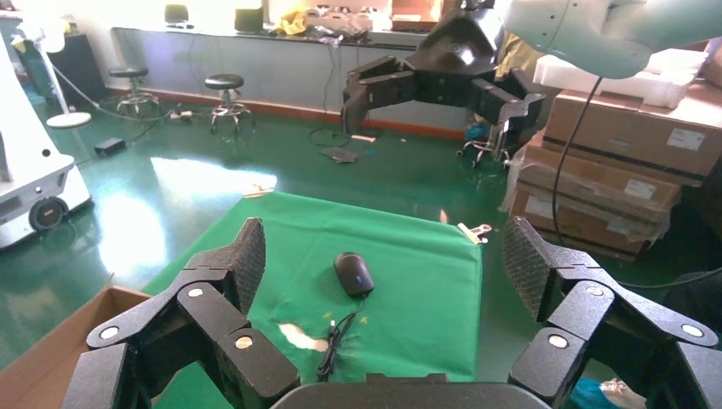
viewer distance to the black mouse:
68.1 cm
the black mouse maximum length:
9.1 cm
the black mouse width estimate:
5.8 cm
